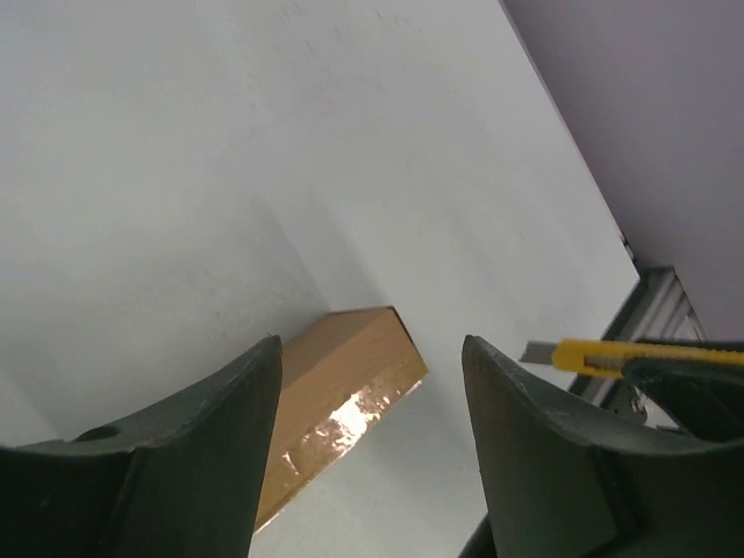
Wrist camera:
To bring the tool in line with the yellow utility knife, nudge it right.
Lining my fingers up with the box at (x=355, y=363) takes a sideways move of 10 mm to the left.
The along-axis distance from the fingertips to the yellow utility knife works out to 44 mm.
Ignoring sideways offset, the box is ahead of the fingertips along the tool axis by 49 mm.
